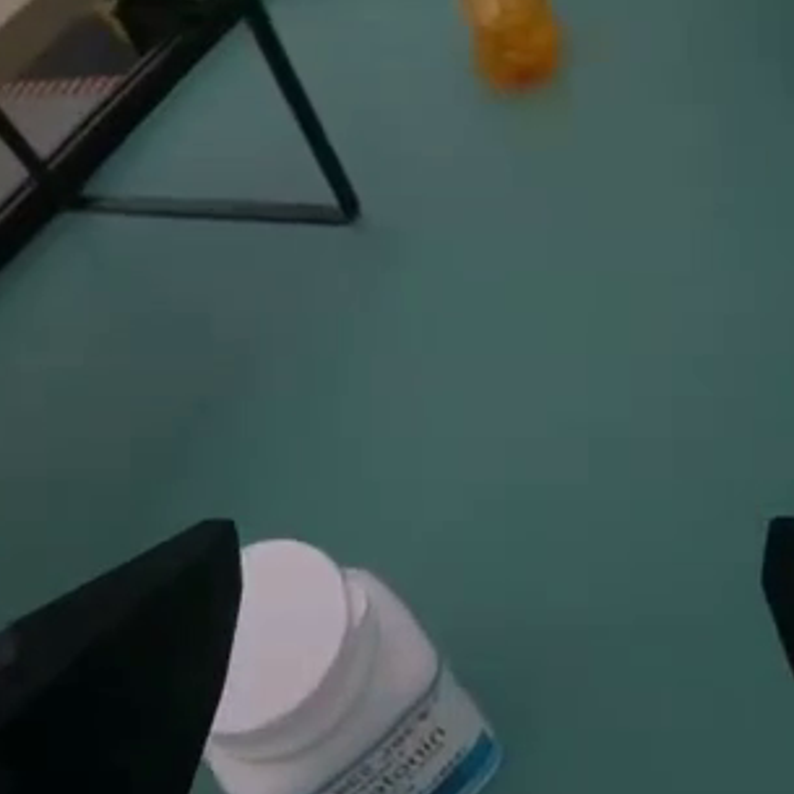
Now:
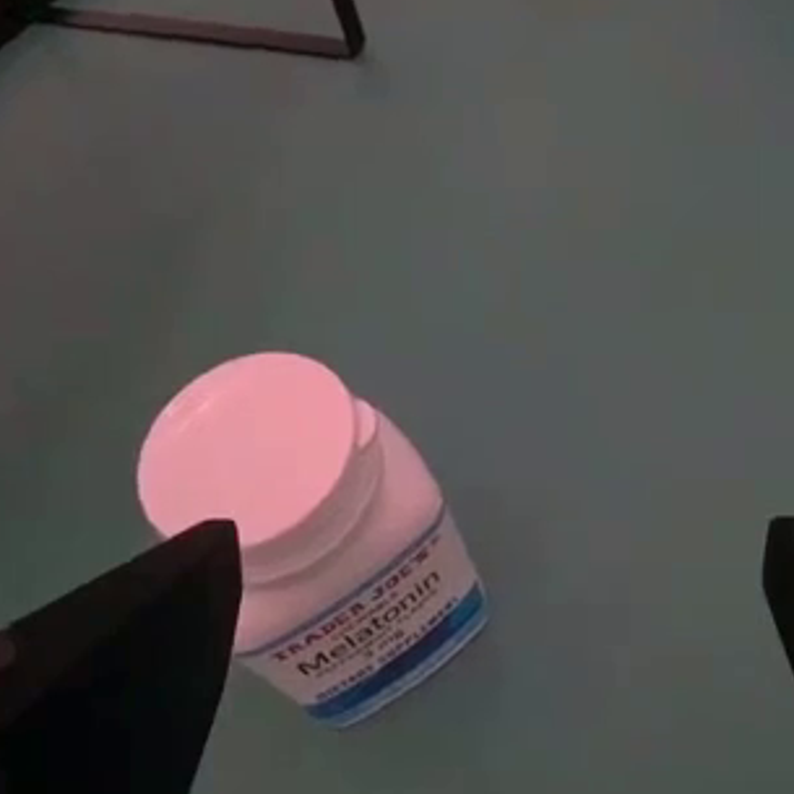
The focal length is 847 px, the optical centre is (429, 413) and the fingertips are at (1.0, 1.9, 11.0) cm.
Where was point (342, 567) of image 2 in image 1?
[347, 735]
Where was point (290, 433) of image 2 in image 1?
[289, 621]
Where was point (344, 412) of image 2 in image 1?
[338, 596]
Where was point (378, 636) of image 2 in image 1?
[391, 792]
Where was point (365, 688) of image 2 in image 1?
out of view
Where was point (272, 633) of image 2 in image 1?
out of view
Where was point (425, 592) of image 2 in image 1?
[432, 746]
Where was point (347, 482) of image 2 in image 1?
[344, 661]
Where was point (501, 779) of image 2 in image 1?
out of view
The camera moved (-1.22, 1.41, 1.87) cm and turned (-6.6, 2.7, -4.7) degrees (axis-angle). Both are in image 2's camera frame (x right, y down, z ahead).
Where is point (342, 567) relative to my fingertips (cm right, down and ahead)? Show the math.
Same point in image 1: (347, 735)
Lens distortion: small
Without the rotation = (347, 735) rotated by (6.6, -2.7, 4.7) degrees = (289, 620)
Shift in x = 289 − 342 = -53 px
Pixels from centre = 289 − 429 = -140 px
Depth = (focal length × move right − pixels from centre × move ahead) ÷ shift = (847 × (-1.22) − (-140) × 1.87) ÷ (-53) = (-1033.34 − (-261.8)) ÷ (-53) = -771.54 ÷ (-53) = 14.6 cm
Right of the camera = (x − centre x) × depth ÷ focal length = (342 − 429) × 14.6 ÷ 847 = -1.5 cm
Down from the camera = (y − centre y) × depth ÷ focal length = (567 − 413) × 14.6 ÷ 847 = 2.7 cm
From the fingertips = (right, down, depth) − fingertips = (-1.5, 2.7, 14.6) − (1.0, 1.9, 11.0) = (-2.5, 0.8, 3.6) cm
If I closed now, would that point be between the fingertips? no
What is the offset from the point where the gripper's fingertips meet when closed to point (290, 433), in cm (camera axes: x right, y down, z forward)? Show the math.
Same point in image 1: (289, 621)
Lens distortion: small
Without the rotation = (289, 621) rotated by (6.6, -2.7, 4.7) degrees = (238, 508)
Shift in y = 508 − 433 = 75 px
Pixels from centre = 508 − 413 = 95 px
Depth = (focal length × move down − pixels from centre × move ahead) ÷ shift = (847 × 1.41 − 95 × 1.87) ÷ 75 = (1194.27 − 177.65) ÷ 75 = 1016.62 ÷ 75 = 13.6 cm
Right of the camera = (x − centre x) × depth ÷ focal length = (290 − 429) × 13.6 ÷ 847 = -2.2 cm
Down from the camera = (y − centre y) × depth ÷ focal length = (433 − 413) × 13.6 ÷ 847 = 0.3 cm
From the fingertips = (right, down, depth) − fingertips = (-2.2, 0.3, 13.6) − (1.0, 1.9, 11.0) = (-3.2, -1.6, 2.6) cm
If I closed now, would that point be between the fingertips? no
